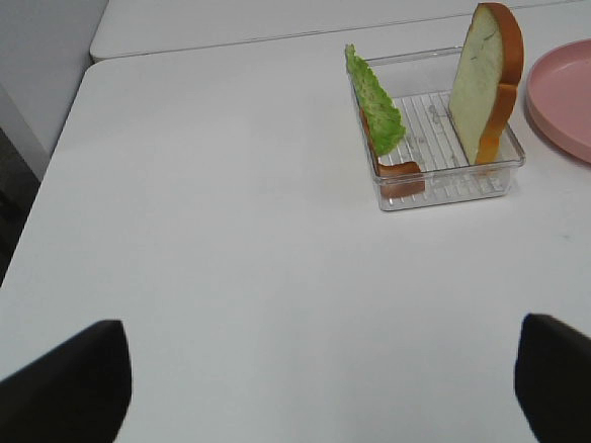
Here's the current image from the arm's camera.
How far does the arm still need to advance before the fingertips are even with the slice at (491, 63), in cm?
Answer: 35.1 cm in the pointing direction.
